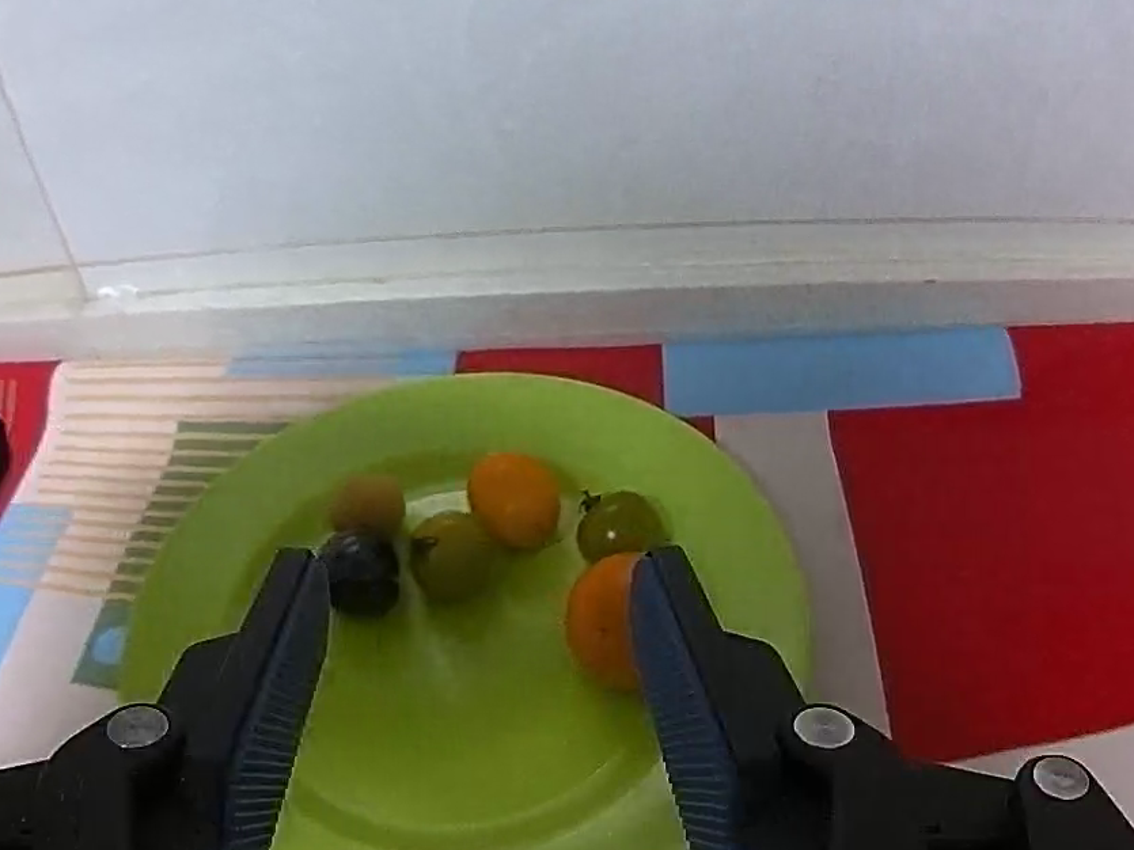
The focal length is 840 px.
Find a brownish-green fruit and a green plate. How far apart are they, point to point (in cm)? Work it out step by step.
Brownish-green fruit: at (454, 558), depth ≈ 25.9 cm
Green plate: at (477, 803), depth ≈ 21.2 cm
Difference in the image plane ≈ 6.3 cm
Depth difference = 25.9 − 21.2 = 4.7 cm
Distance = √(difference in the image plane² + depth difference²) = √(6.3² + 4.7²) = 7.9 cm
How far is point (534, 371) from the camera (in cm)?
34.2
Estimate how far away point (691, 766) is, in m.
0.08
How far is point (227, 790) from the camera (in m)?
0.07
